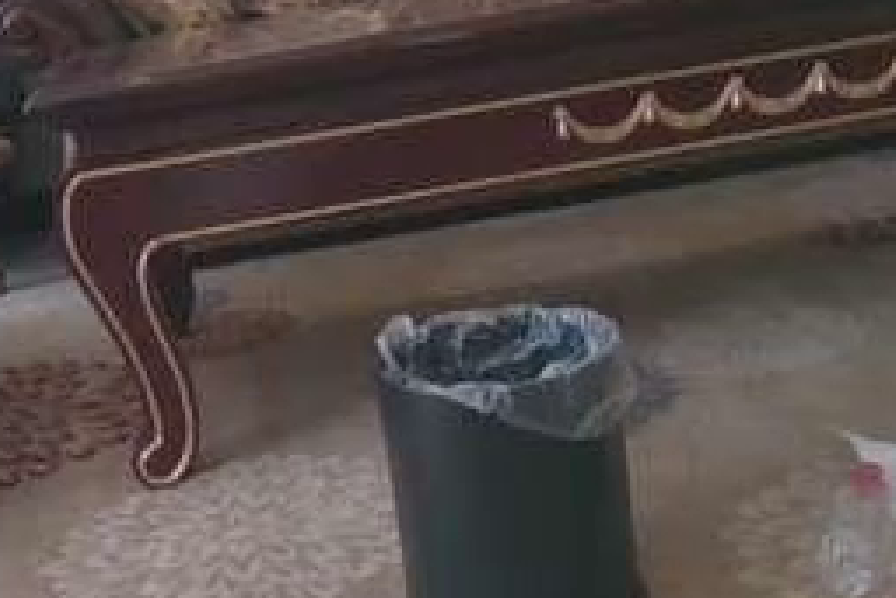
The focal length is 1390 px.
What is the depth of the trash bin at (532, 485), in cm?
119.7
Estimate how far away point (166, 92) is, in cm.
159.7
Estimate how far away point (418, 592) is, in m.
1.257
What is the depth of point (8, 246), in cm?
341.7
